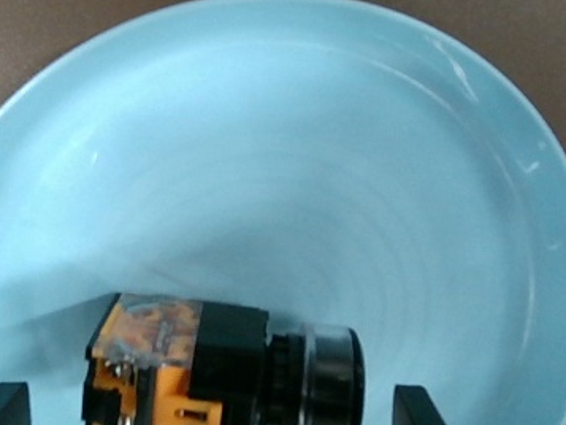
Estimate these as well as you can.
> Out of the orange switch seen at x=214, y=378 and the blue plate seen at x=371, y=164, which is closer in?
the orange switch
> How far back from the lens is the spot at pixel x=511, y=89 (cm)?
about 15.8 cm
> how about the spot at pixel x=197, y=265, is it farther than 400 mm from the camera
no
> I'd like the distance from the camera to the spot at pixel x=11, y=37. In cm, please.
about 14.9 cm
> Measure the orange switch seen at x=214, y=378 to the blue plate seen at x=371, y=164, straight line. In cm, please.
about 7.0 cm
